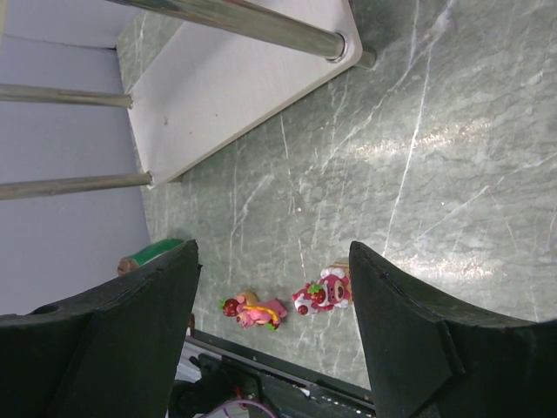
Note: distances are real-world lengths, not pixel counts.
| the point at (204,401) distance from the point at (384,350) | 0.64 meters |
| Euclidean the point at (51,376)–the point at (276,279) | 0.51 meters |
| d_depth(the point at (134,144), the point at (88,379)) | 0.79 meters |
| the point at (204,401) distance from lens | 0.63 meters |
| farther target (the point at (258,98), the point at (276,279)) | the point at (276,279) |
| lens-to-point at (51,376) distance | 0.06 meters |
